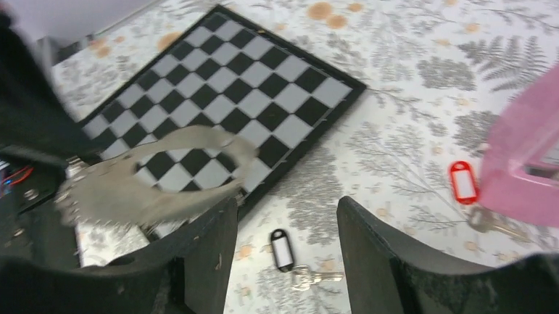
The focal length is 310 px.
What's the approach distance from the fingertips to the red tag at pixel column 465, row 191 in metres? 0.103
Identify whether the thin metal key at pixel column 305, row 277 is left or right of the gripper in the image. right
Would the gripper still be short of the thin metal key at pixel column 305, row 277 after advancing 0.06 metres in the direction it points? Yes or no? No
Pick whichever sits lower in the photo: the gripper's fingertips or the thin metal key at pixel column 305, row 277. The thin metal key at pixel column 305, row 277
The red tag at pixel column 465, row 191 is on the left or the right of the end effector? right
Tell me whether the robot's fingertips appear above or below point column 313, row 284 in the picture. Above
